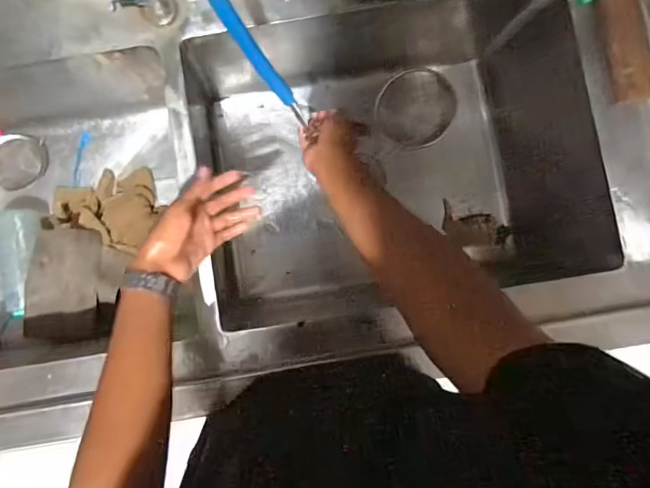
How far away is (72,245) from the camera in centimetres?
76.6

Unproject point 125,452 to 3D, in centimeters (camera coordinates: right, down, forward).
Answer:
(-18.5, 18.9, 40.1)

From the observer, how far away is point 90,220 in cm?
81.9

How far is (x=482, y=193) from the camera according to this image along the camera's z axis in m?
0.95

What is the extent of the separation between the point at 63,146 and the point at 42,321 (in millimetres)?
358

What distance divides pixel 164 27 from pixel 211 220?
30.9 centimetres

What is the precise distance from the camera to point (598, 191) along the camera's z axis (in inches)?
27.87

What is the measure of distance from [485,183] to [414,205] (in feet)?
0.48

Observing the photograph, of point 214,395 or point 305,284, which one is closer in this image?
point 214,395

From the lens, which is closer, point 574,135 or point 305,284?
point 574,135

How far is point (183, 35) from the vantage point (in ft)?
2.04

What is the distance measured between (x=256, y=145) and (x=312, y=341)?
45.9 cm

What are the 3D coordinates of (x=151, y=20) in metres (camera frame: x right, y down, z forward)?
(-0.263, -0.338, 0.614)

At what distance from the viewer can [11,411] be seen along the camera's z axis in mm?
911

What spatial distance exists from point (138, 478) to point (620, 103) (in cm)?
78.1

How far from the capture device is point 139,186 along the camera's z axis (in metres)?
0.86

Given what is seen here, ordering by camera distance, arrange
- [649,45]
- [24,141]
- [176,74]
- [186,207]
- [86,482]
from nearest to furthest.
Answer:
[86,482]
[186,207]
[176,74]
[649,45]
[24,141]

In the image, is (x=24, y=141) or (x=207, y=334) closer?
(x=207, y=334)

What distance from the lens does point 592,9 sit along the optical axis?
25.96 inches

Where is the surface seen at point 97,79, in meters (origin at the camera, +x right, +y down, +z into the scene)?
(-0.403, -0.290, 0.714)

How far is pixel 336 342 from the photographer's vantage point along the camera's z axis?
0.65 metres

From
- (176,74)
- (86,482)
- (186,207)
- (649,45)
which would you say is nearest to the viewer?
(86,482)

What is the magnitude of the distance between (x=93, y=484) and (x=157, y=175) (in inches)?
26.77
